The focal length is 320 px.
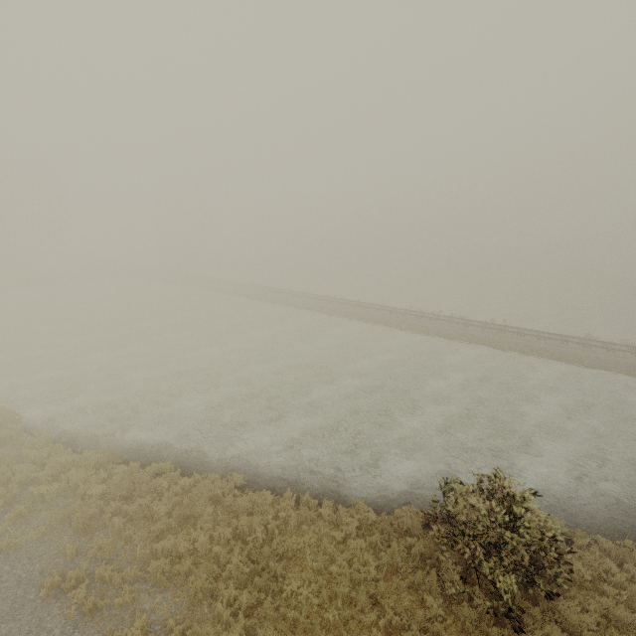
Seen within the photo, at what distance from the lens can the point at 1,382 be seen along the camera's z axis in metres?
18.4

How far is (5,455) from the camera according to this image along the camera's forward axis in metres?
11.4

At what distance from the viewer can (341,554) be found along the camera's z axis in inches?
354

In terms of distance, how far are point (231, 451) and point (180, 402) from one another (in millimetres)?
5332

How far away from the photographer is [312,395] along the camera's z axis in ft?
59.1

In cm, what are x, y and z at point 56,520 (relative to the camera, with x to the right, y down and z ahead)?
(-767, 592, 931)

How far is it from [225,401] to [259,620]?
1065 cm

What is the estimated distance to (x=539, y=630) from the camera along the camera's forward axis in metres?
7.23

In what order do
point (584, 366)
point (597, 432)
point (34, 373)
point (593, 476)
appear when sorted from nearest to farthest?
1. point (593, 476)
2. point (597, 432)
3. point (34, 373)
4. point (584, 366)

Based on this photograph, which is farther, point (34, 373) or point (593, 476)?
point (34, 373)

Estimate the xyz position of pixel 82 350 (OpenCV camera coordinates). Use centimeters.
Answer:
(-1739, 239, 2353)

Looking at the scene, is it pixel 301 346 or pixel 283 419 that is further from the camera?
pixel 301 346

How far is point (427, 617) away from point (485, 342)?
22.6m

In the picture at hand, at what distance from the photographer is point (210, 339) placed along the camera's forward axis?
1056 inches

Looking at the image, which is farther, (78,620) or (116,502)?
(116,502)

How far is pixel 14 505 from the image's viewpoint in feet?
31.4

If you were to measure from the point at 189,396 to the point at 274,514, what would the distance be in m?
9.80

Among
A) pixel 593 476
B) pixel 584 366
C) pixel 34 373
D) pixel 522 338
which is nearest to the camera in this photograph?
pixel 593 476

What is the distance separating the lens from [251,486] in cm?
1126
